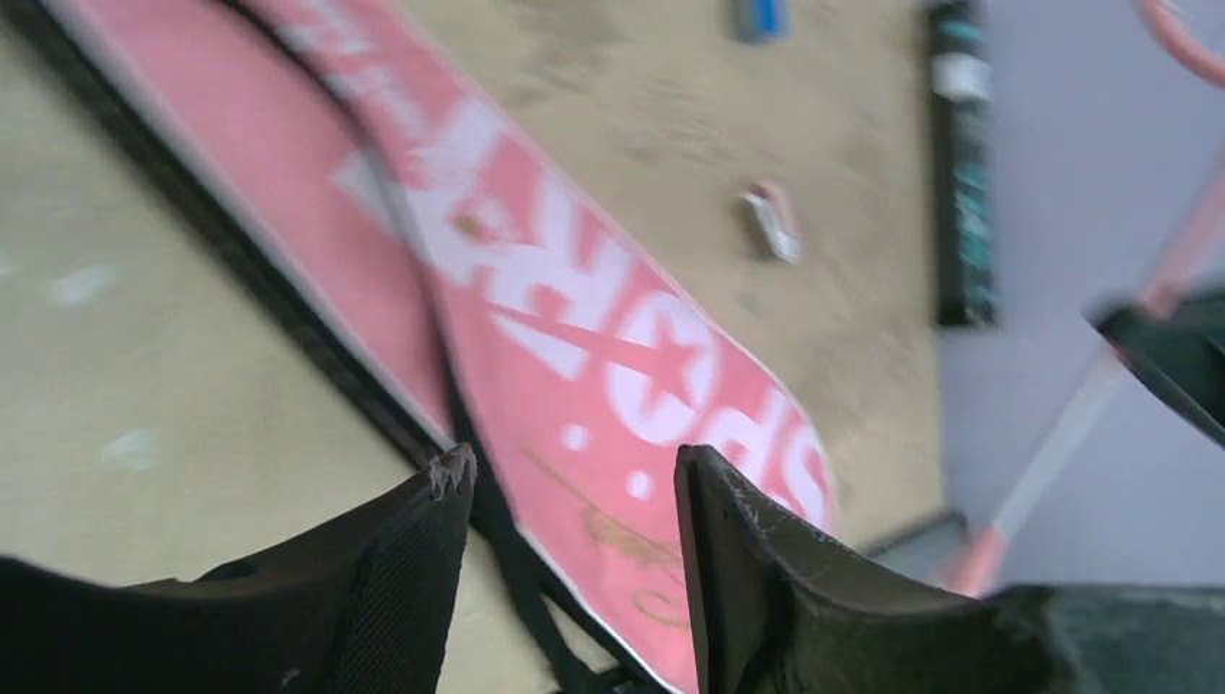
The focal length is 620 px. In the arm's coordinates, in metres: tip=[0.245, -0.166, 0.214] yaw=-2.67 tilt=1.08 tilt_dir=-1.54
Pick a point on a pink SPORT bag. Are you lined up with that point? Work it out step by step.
Pink SPORT bag: at (483, 310)
Spot straight below the gripper: (346, 430)
Error right in the image ≈ 0.060 m
Error up in the image ≈ 0.063 m
Image right, in the arm's axes = (cos(yaw), sin(yaw)) = (cos(-2.67), sin(-2.67)) = (-0.891, -0.454)
Image up, in the arm's axes = (-sin(yaw), cos(yaw)) = (0.454, -0.891)
Move = error right × image right + error up × image up = 0.060 × (-0.891, -0.454) + 0.063 × (0.454, -0.891) = (-0.025, -0.083) m
Goal = tip + move = (0.245, -0.166) + (-0.025, -0.083) = (0.220, -0.249) m
Distance to move = √((-0.025)² + (-0.083)²) = 0.087 m
Lined up (within 0.02 m)? 0.087 ≥ 0.02, so no
